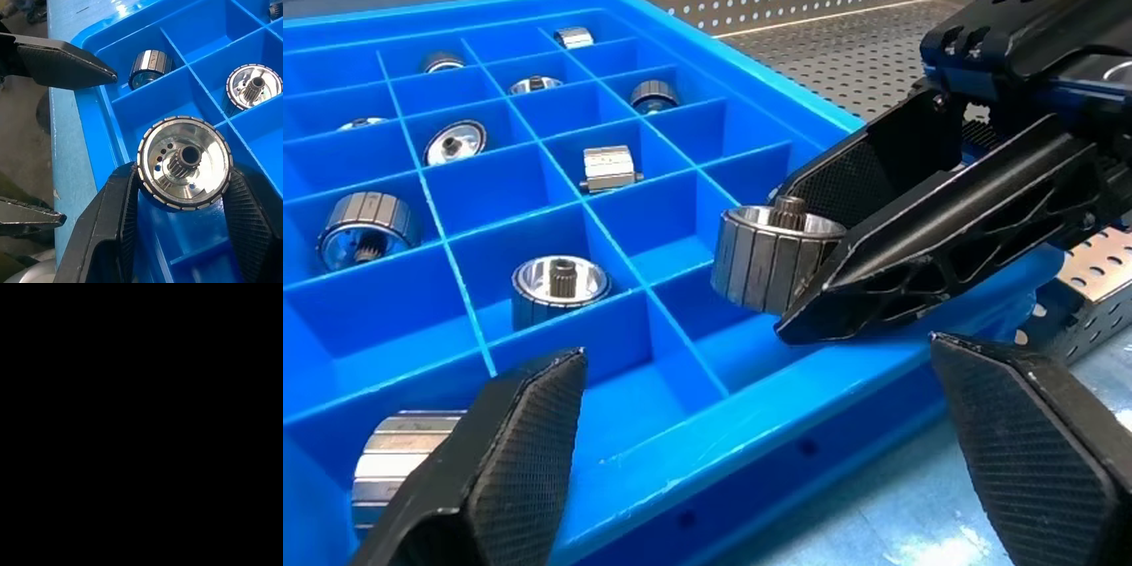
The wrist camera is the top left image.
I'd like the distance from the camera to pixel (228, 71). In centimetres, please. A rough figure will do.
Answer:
16 centimetres
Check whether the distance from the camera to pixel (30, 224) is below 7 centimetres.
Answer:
no
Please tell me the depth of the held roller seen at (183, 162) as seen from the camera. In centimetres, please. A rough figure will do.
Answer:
8 centimetres
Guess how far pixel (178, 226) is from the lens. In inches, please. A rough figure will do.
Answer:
5 inches
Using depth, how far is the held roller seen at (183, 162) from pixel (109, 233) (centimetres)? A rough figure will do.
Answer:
4 centimetres
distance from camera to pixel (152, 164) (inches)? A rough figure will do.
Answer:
4 inches
